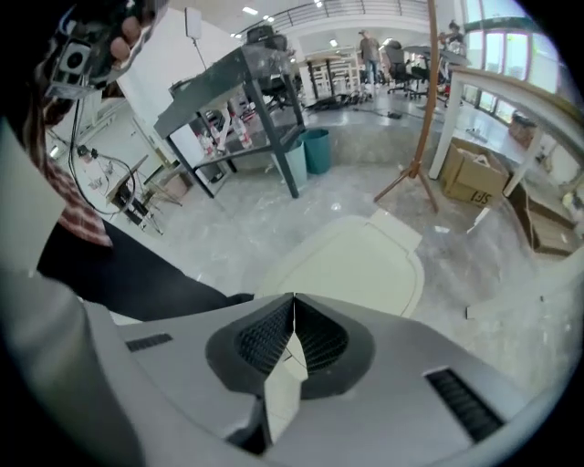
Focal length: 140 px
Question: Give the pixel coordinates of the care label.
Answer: no care label visible

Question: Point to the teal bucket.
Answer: [316, 150]

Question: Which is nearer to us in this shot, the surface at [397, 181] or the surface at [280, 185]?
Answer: the surface at [397, 181]

